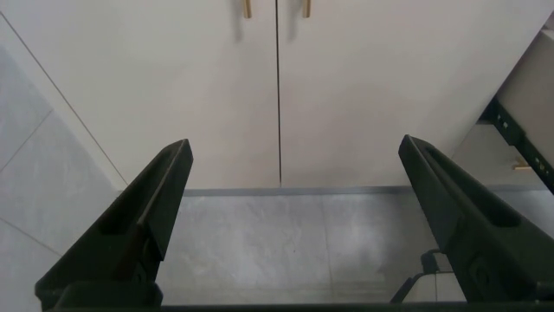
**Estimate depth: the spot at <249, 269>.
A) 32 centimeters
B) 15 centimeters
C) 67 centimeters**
C) 67 centimeters

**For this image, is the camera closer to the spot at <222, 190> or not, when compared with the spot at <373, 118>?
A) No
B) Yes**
A) No

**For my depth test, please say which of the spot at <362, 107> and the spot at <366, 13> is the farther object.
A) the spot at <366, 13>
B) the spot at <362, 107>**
B) the spot at <362, 107>

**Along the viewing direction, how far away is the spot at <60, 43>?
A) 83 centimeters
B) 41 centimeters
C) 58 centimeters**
B) 41 centimeters

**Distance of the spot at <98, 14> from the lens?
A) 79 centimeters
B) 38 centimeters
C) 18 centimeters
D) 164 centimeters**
B) 38 centimeters

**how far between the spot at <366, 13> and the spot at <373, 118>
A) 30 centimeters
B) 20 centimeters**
B) 20 centimeters

